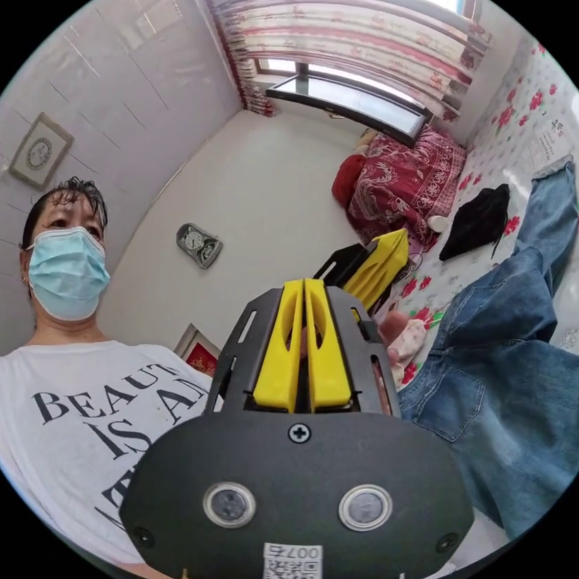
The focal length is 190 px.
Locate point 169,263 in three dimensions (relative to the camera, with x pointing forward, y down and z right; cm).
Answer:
(185.5, -27.4, -130.9)

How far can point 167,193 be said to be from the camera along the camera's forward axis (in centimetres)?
199.3

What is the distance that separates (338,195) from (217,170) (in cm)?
142.5

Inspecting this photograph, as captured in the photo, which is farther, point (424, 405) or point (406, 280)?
point (406, 280)

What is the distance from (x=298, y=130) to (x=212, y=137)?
46.57 inches

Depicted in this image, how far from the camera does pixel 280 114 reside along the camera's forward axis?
74.51 inches

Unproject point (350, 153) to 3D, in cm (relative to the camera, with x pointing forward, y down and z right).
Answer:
(169.1, -144.3, 64.3)

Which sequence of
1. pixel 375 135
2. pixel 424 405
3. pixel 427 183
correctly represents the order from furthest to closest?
pixel 375 135
pixel 427 183
pixel 424 405

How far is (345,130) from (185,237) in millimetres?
2153

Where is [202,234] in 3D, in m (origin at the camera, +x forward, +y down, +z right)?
(1.771, -0.548, -0.876)

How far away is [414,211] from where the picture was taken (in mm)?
991

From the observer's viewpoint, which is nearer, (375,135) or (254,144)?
(375,135)

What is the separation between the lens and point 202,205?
1873mm

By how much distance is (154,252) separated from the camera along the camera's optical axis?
1.908 m

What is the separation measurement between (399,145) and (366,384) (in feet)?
5.722

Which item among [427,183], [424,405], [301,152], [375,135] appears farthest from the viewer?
[301,152]

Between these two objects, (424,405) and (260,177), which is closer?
(424,405)

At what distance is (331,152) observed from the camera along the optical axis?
172.9 cm

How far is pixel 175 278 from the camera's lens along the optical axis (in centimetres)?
182.1

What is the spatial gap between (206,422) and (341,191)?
5.836 ft

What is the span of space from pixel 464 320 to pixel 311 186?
175.5 centimetres

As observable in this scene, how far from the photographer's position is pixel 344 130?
1.735m

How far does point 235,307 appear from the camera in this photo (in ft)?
5.521
